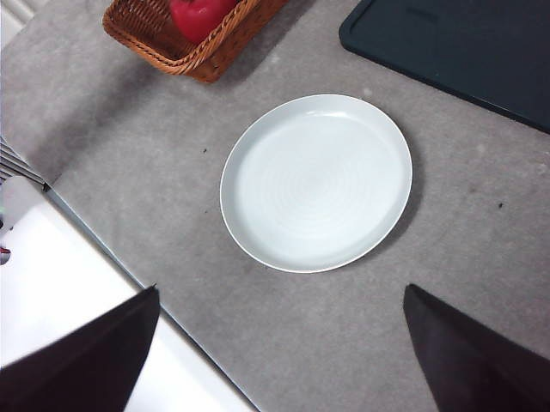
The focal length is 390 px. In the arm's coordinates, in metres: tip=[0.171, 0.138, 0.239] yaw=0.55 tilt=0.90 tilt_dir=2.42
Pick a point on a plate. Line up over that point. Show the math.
Plate: at (232, 154)
Going straight down, the gripper lands at: (375, 361)
Offset right in the image ≈ -0.123 m
Offset up in the image ≈ 0.201 m
Image right, in the arm's axes = (cos(yaw), sin(yaw)) = (cos(0.55), sin(0.55)) = (0.853, 0.523)
Image up, in the arm's axes = (-sin(yaw), cos(yaw)) = (-0.523, 0.853)
Move = offset right × image right + offset up × image up = -0.123 × (0.853, 0.523) + 0.201 × (-0.523, 0.853) = (-0.210, 0.107) m
Goal = tip + move = (0.171, 0.138) + (-0.210, 0.107) = (-0.039, 0.245) m
Length of the move = √((-0.210)² + 0.107²) = 0.236 m
Lined up before the move (within 0.02 m)? 0.236 ≥ 0.02, so no
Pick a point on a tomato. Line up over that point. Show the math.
Tomato: at (199, 15)
Going straight down, the gripper lands at: (375, 361)
Offset right in the image ≈ -0.151 m
Offset up in the image ≈ 0.364 m
Image right, in the arm's axes = (cos(yaw), sin(yaw)) = (cos(0.55), sin(0.55)) = (0.853, 0.523)
Image up, in the arm's axes = (-sin(yaw), cos(yaw)) = (-0.523, 0.853)
Move = offset right × image right + offset up × image up = -0.151 × (0.853, 0.523) + 0.364 × (-0.523, 0.853) = (-0.319, 0.232) m
Goal = tip + move = (0.171, 0.138) + (-0.319, 0.232) = (-0.148, 0.370) m
Length of the move = √((-0.319)² + 0.232²) = 0.394 m
Lined up before the move (within 0.02 m)? 0.394 ≥ 0.02, so no
